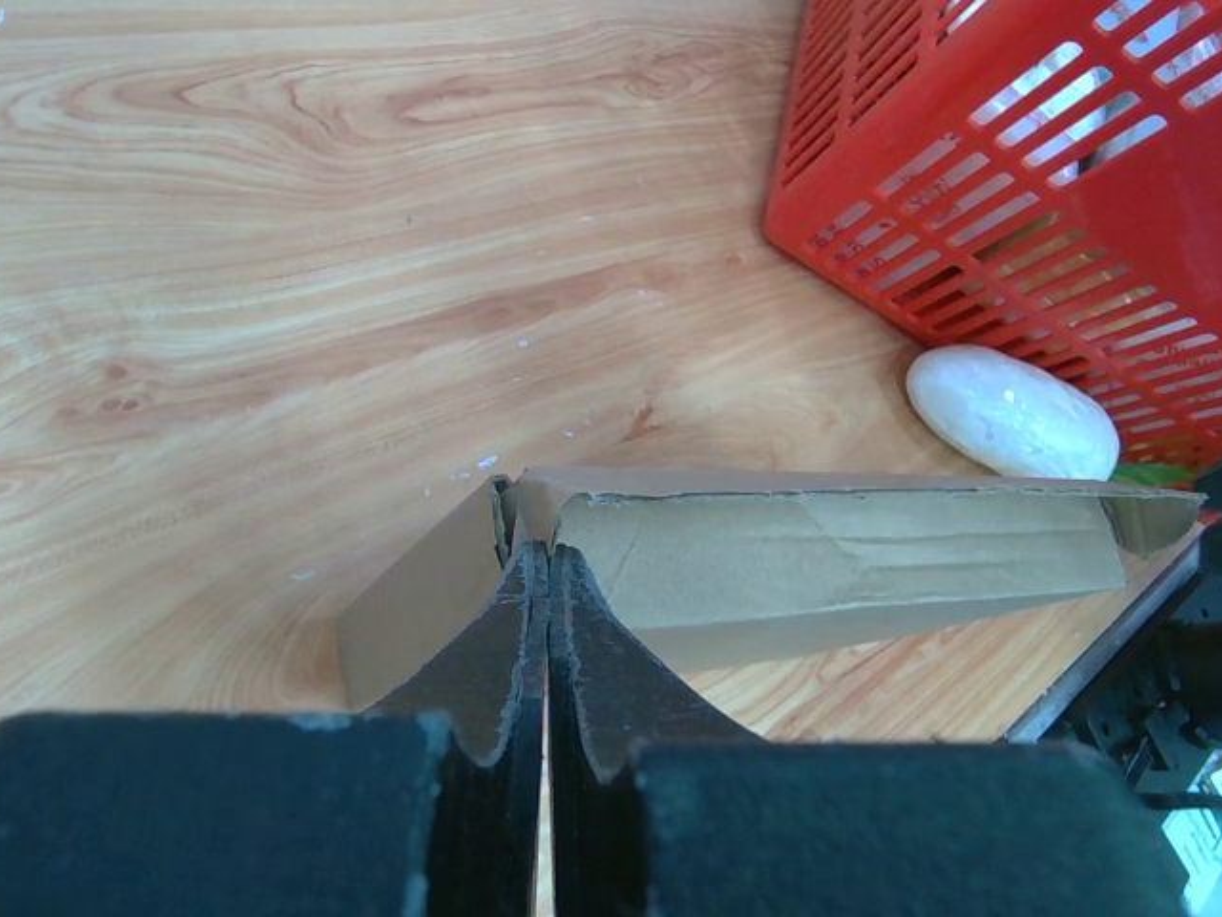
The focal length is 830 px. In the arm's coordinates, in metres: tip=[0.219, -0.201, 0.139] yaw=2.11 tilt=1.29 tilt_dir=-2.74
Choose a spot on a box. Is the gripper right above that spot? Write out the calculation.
Box: pixel (839, 554)
Going straight down, the gripper lands at: (364, 656)
Offset right in the picture ≈ 0.080 m
Offset up in the picture ≈ 0.013 m
Picture right, in the arm's axes = (cos(yaw), sin(yaw)) = (cos(2.11), sin(2.11)) = (-0.513, 0.858)
Picture up, in the arm's axes = (-sin(yaw), cos(yaw)) = (-0.858, -0.513)
Move = offset right × picture right + offset up × picture up = 0.080 × (-0.513, 0.858) + 0.013 × (-0.858, -0.513) = (-0.052, 0.062) m
Goal = tip + move = (0.219, -0.201) + (-0.052, 0.062) = (0.167, -0.139) m
Length of the move = √((-0.052)² + 0.062²) = 0.081 m
Lined up (within 0.02 m)? 0.081 ≥ 0.02, so no
